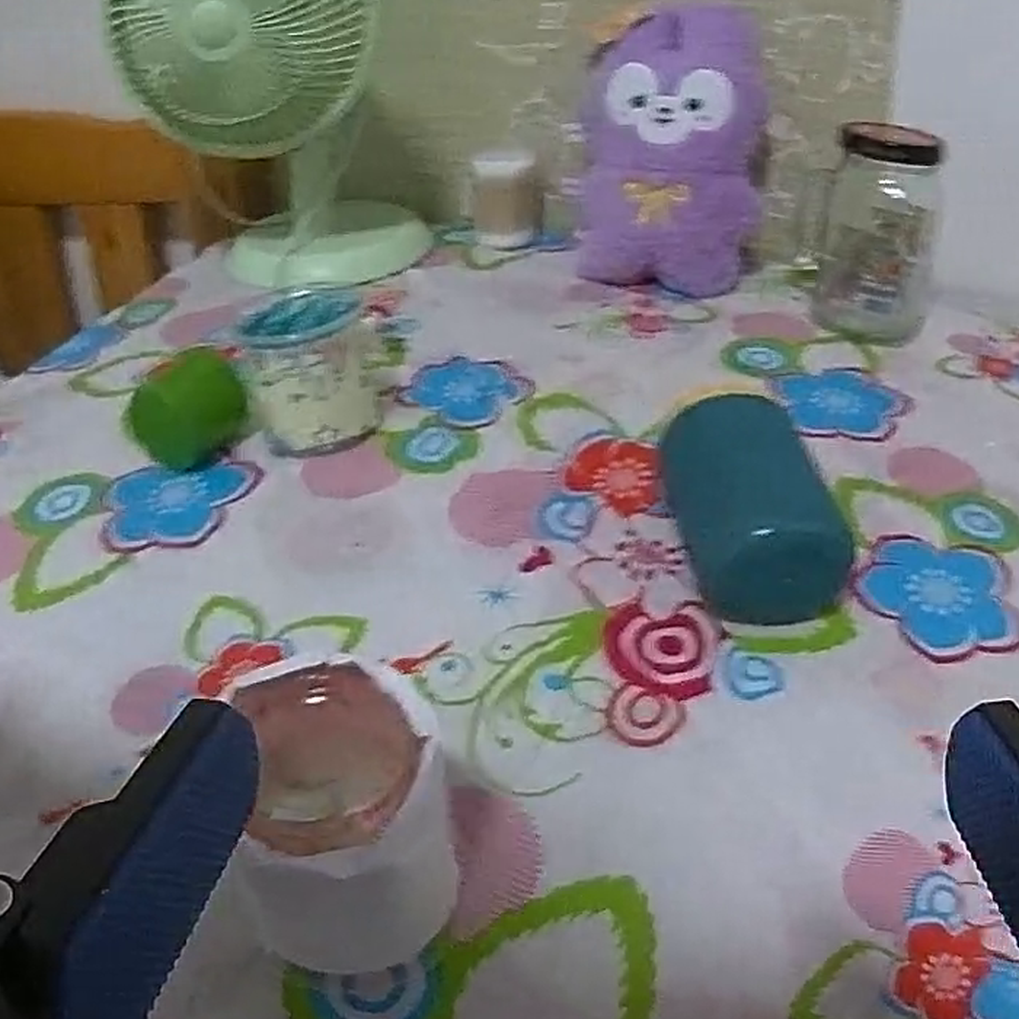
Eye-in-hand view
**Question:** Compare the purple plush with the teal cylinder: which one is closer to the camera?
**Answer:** The teal cylinder.

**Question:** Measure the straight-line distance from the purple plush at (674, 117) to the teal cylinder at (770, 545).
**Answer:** 388 mm.

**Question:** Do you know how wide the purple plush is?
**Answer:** 123 mm.

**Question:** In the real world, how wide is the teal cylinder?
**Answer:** 61 mm.

